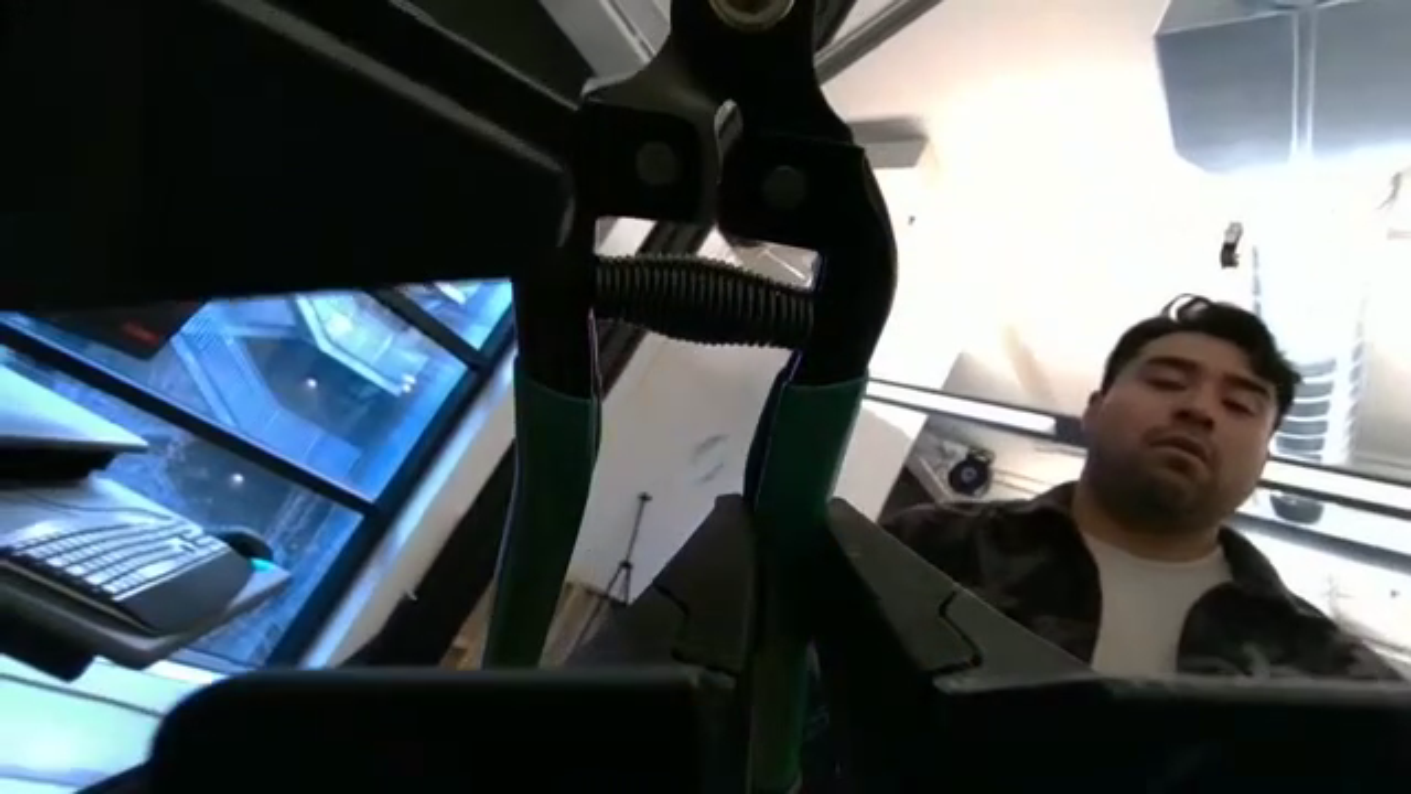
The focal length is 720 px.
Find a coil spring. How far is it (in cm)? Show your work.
Pixel: (693, 298)
Edges: (598, 290), (809, 309)
Size in pixels = sqrt((809 - 598)^2 + (309 - 290)^2) = 212 px
True size ≈ 2.8 cm
Distance = focal length * true size / size in pixels = 720 * 2.8 / 212 = 9.5 cm
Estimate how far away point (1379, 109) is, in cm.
150.3
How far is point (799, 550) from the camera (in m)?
0.098
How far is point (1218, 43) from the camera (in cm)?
150.8
